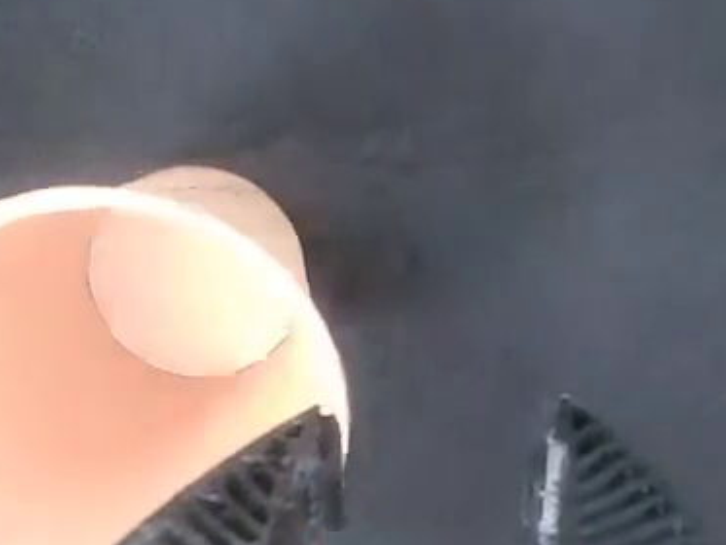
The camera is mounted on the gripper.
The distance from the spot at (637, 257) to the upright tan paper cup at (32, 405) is 15 cm.
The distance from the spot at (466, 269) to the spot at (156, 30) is 9 cm.
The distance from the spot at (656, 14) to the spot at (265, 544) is 17 cm.
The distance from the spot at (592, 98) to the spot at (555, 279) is 5 cm.
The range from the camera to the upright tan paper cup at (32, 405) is 18 cm.
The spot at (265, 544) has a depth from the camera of 10 cm.
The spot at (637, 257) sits 23 cm from the camera.
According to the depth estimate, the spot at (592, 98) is 22 cm from the camera.
